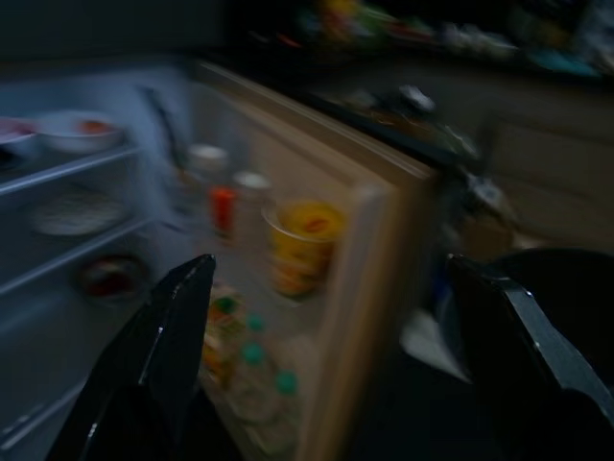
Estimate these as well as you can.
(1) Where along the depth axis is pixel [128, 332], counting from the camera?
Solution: Measured from the camera, pixel [128, 332] is 78 millimetres away.
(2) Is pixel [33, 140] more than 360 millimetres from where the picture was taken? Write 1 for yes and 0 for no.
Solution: 1
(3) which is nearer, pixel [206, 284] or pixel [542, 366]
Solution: Between pixel [542, 366] and pixel [206, 284], the nearer to the camera turns out to be pixel [542, 366].
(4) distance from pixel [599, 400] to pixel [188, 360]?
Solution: Measured in 3D, the distance from pixel [599, 400] to pixel [188, 360] is 75 millimetres.
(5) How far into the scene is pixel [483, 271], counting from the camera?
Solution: The distance from the camera to pixel [483, 271] is 96 millimetres.
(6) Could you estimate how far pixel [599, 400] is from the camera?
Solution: In this image, the depth of pixel [599, 400] is roughly 63 millimetres.
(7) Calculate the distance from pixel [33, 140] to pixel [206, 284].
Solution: The 3D distance between pixel [33, 140] and pixel [206, 284] comes to 704 millimetres.
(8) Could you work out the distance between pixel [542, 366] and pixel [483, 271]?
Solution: Pixel [542, 366] and pixel [483, 271] sit about 31 millimetres from each other.
